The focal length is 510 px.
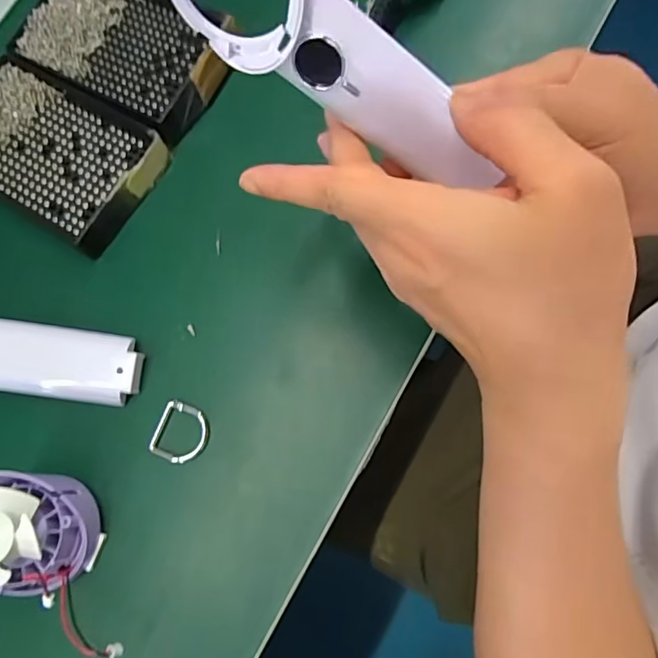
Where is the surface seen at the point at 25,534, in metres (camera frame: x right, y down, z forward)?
(-0.151, 0.103, 0.245)

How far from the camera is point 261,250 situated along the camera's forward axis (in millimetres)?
330

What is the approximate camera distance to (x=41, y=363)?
29.5cm

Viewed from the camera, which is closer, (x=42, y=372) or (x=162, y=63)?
(x=42, y=372)

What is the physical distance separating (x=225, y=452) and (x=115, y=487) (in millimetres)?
68

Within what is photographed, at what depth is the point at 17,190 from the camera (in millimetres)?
340

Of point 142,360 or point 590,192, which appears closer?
point 590,192

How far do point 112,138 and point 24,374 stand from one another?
0.164 m

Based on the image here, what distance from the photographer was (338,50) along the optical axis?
0.217 m

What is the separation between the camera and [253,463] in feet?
0.970

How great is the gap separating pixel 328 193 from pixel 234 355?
0.450 feet

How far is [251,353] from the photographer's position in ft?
1.024

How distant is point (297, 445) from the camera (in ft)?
0.973

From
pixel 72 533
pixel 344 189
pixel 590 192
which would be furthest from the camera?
pixel 72 533

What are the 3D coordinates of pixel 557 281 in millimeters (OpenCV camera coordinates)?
(78, -16, 179)

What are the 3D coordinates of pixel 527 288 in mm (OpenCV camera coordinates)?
(69, -13, 182)

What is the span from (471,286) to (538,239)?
2.6 centimetres

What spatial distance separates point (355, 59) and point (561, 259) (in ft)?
0.386

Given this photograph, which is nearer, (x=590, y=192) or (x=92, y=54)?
(x=590, y=192)

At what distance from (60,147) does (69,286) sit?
0.313ft

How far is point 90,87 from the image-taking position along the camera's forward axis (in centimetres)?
35.7

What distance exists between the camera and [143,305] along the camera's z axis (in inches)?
12.75

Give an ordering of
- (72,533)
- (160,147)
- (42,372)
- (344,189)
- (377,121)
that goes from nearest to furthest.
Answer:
(344,189)
(377,121)
(72,533)
(42,372)
(160,147)
